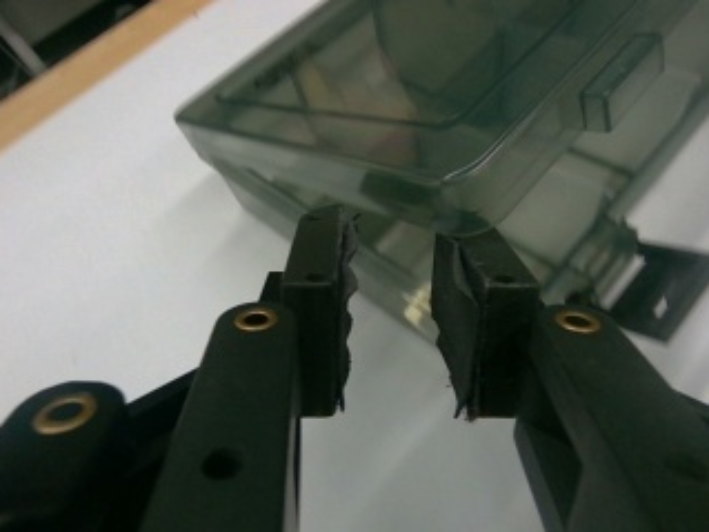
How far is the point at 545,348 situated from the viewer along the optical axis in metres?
0.068

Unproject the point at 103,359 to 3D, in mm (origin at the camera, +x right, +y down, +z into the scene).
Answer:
(-92, 34, 177)

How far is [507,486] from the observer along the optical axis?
5.01 inches

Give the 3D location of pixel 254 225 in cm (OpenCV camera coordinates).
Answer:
(-4.1, -1.6, 19.7)

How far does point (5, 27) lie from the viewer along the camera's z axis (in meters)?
1.232

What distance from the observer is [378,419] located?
144mm

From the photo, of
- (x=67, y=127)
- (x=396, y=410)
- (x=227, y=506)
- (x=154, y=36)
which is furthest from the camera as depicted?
(x=154, y=36)

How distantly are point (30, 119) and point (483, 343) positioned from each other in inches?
14.06

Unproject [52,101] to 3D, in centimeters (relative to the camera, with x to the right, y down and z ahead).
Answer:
(-20.6, -11.2, 32.8)

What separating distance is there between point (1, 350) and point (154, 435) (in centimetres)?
16.7

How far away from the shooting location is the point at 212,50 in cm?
28.1

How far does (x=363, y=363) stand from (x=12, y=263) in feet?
0.564

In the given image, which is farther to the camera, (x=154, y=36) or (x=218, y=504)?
(x=154, y=36)

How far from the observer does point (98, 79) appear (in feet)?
1.088

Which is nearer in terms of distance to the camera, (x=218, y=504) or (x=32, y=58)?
(x=218, y=504)

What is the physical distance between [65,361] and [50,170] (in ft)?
0.396

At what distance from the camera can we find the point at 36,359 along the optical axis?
0.184 m

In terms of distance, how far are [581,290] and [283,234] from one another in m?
0.109

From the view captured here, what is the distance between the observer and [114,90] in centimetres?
27.9

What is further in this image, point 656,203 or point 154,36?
point 154,36

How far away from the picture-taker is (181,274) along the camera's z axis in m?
0.191

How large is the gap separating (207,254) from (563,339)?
0.155 metres

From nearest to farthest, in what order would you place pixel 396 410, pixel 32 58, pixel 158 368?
pixel 396 410
pixel 158 368
pixel 32 58
